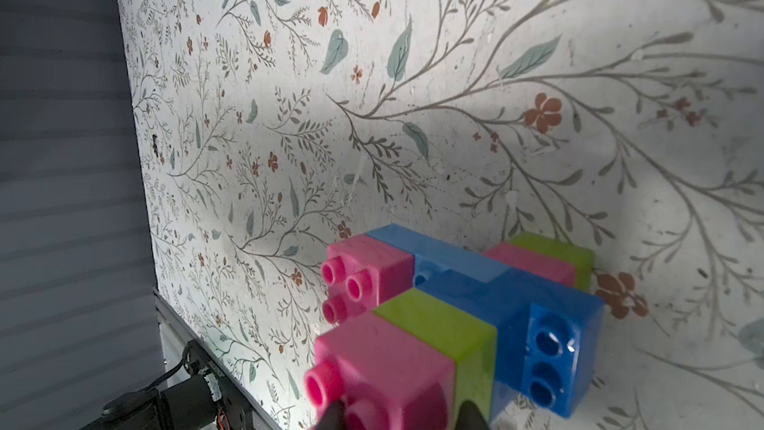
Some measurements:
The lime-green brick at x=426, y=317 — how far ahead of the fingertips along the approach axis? 0.023 m
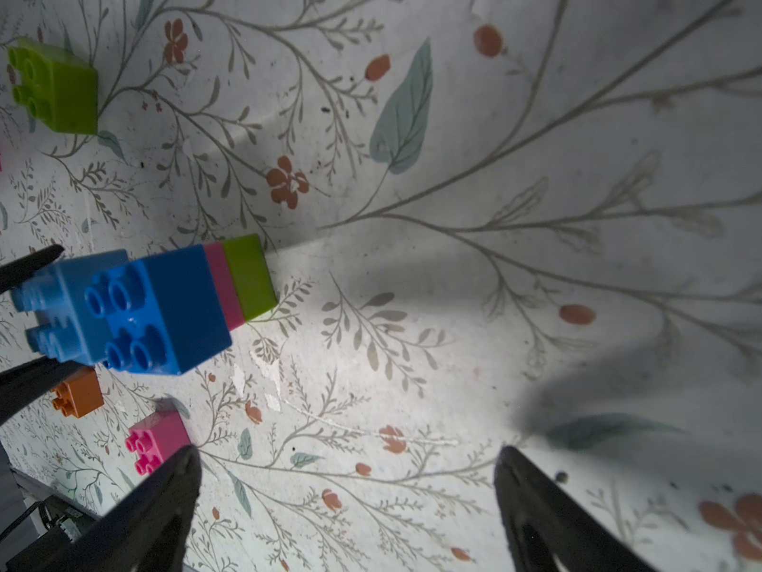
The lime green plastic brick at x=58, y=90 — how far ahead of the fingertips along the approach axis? 0.114 m
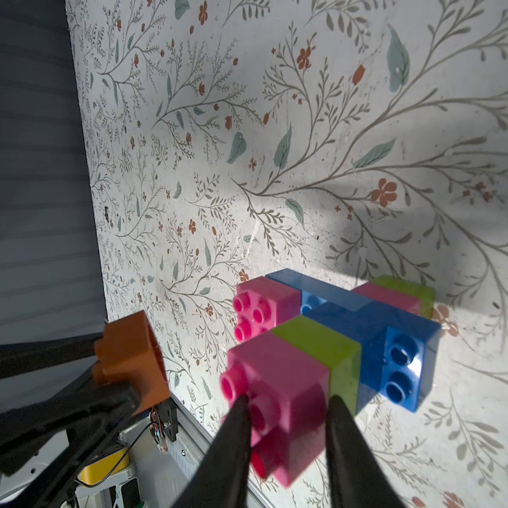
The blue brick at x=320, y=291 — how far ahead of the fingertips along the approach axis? 0.061 m
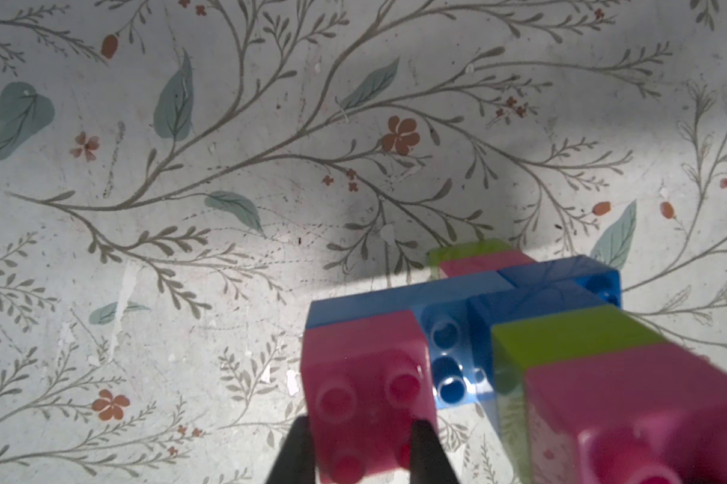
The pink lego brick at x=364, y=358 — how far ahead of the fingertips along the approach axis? 0.009 m
